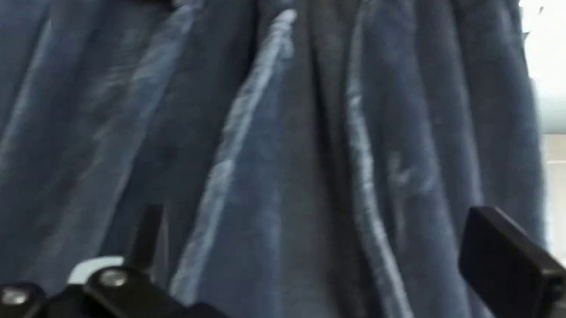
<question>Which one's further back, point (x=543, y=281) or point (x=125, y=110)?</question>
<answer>I'd go with point (x=125, y=110).</answer>
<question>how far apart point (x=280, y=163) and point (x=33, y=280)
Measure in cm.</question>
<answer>Around 20.2 centimeters.</answer>
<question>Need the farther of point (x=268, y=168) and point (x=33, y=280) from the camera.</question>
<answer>Point (x=268, y=168) is the more distant one.</answer>
